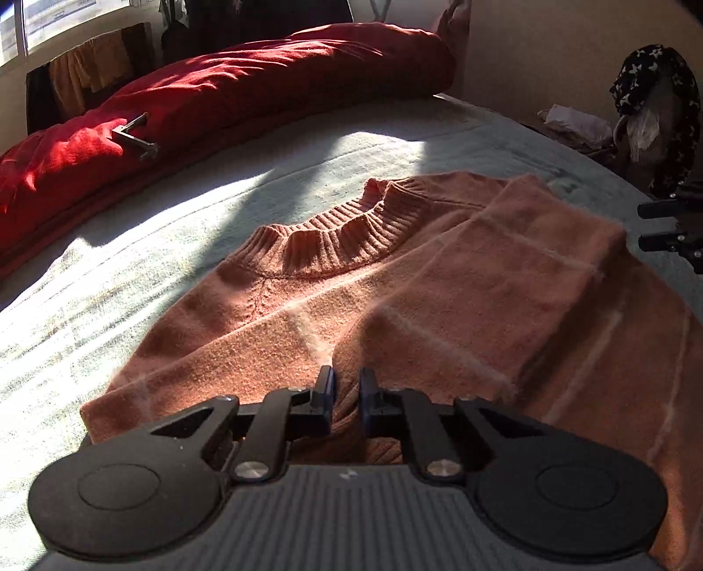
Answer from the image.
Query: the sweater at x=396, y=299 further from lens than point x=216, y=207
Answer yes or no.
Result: no
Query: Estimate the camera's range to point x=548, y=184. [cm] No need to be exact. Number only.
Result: 39
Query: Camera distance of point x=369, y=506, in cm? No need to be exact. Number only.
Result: 5
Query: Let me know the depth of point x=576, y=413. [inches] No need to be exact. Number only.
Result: 6
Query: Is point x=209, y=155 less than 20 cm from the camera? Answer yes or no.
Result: no
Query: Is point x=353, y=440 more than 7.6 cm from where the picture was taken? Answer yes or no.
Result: yes
